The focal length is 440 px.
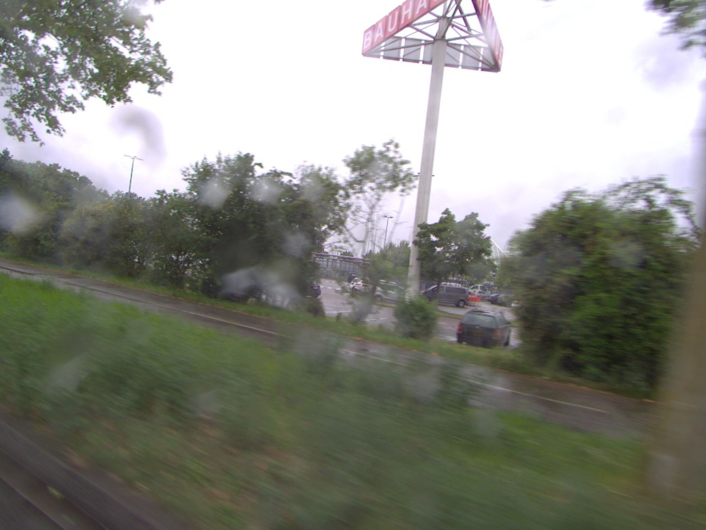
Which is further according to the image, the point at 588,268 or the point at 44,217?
the point at 44,217

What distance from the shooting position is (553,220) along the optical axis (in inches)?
369

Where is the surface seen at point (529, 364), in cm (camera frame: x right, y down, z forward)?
(351, 192, 880)

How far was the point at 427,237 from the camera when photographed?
29.9 meters

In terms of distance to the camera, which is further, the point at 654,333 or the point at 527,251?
the point at 527,251

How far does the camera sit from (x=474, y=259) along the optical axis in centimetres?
2996

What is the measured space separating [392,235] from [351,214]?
1407 mm

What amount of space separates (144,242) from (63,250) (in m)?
4.91

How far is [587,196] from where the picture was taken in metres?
9.29

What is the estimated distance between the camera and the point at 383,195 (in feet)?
39.4

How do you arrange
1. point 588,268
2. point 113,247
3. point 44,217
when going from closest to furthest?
point 588,268 < point 113,247 < point 44,217

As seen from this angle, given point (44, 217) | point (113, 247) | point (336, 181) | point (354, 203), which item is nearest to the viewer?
point (336, 181)

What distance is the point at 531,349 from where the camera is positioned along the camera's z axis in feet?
29.3

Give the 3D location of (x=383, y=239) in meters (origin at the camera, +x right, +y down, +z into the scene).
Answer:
(0.96, -0.79, 13.95)

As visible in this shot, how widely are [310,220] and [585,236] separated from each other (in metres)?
9.49

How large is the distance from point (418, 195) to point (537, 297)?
22.9 meters

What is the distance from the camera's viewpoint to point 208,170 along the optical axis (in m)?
14.1

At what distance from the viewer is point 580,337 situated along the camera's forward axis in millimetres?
8751

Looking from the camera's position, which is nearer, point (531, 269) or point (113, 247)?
point (531, 269)

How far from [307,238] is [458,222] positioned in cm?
1709

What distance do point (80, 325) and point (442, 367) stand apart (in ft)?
19.4

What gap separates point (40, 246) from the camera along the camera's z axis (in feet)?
67.5

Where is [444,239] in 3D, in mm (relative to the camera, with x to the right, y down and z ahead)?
(5856, -1571, 28281)
